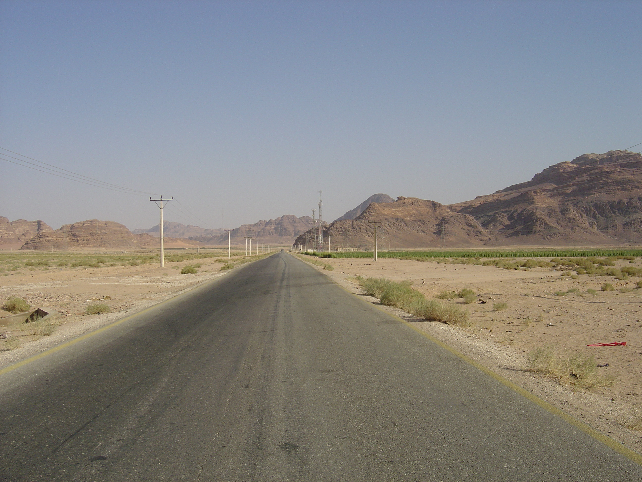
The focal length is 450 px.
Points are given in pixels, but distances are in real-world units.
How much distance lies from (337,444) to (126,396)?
2.82 metres

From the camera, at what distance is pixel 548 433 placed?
4289mm

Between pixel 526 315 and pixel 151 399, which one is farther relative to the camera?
pixel 526 315

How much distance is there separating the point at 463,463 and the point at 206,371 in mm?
3963

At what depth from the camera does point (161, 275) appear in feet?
121

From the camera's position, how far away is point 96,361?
23.8 ft

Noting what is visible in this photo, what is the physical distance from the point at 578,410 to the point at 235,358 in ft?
15.6

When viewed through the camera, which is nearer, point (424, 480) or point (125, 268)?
point (424, 480)

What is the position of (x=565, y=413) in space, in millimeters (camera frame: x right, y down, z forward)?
(2629, 1858, 4891)

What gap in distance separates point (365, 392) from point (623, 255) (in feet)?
246

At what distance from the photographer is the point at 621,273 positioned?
32.0 metres

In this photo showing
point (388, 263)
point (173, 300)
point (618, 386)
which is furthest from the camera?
point (388, 263)

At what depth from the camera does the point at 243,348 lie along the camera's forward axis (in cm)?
800

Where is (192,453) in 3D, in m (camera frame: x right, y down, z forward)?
(-1.10, 1.80, 3.87)

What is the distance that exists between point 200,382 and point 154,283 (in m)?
24.6

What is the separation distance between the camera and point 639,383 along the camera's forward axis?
22.1 ft

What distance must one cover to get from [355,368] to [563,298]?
51.2ft

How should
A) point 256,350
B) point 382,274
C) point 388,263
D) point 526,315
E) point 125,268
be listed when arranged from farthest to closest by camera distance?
point 388,263 → point 125,268 → point 382,274 → point 526,315 → point 256,350

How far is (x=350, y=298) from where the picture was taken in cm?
1708

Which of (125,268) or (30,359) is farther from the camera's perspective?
(125,268)

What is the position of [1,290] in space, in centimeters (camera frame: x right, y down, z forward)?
(-1585, 248, 2253)

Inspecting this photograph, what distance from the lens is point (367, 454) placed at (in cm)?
381

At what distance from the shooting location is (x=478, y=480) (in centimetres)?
341
